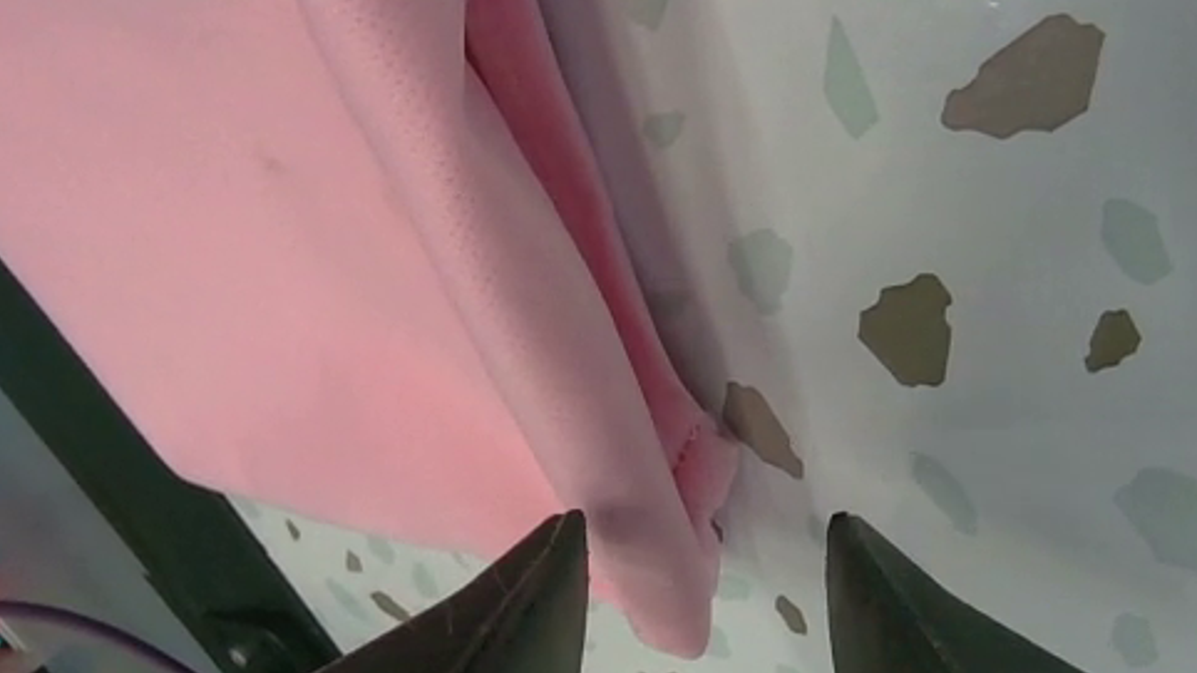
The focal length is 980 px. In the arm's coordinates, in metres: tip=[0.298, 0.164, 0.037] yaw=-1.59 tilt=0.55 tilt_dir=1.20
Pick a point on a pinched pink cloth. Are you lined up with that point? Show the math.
Pinched pink cloth: pixel (232, 83)
Going straight down, the gripper lands at: (790, 427)
Gap right in the picture: about -0.095 m
Gap up in the picture: about 0.050 m
Picture right, in the arm's axes = (cos(yaw), sin(yaw)) = (cos(-1.59), sin(-1.59)) = (-0.019, -1.000)
Picture up, in the arm's axes = (-sin(yaw), cos(yaw)) = (1.000, -0.019)
Move = gap right * picture right + gap up * picture up = -0.095 * (-0.019, -1.000) + 0.050 * (1.000, -0.019) = (0.052, 0.094) m
Target = tip + move = (0.298, 0.164) + (0.052, 0.094) = (0.350, 0.258) m
Distance to move = sqrt(0.052^2 + 0.094^2) = 0.107 m
Lined up (within 0.02 m)? 0.107 >= 0.02, so no
